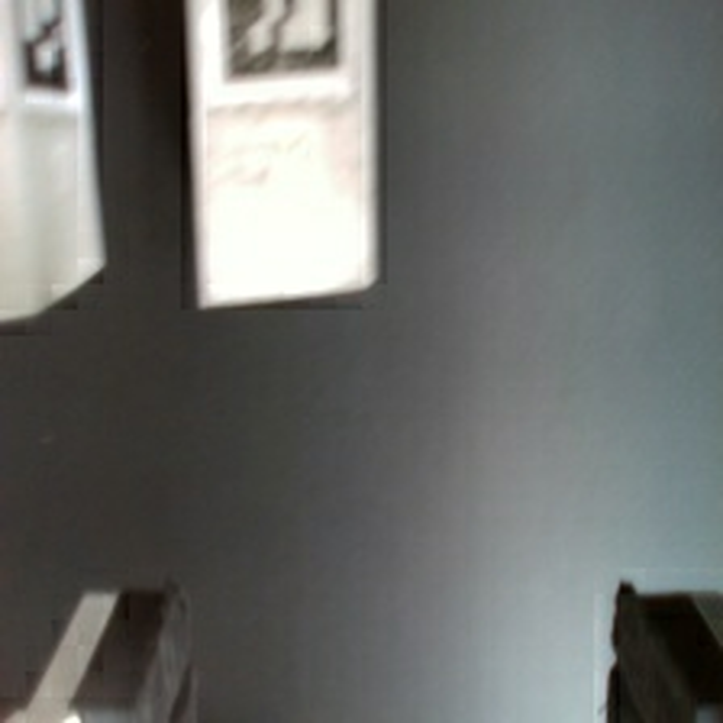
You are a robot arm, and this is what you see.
Input: How far does the camera sit from the spot at column 356, row 114?
Output: approximately 94 millimeters
Input: What depth does the camera see the spot at column 140, row 43 at?
Output: approximately 112 millimeters
Input: What depth would a depth sensor at the camera report for the spot at column 50, row 127?
Output: approximately 101 millimeters
Input: The spot at column 108, row 534 is how far from the camera?
Output: approximately 124 millimeters
Input: what is distance of the spot at column 485, row 405 to the camera
Output: approximately 133 millimeters
Input: Work out how far the spot at column 424, row 395 is from the camera's viewpoint.
Output: approximately 131 millimeters
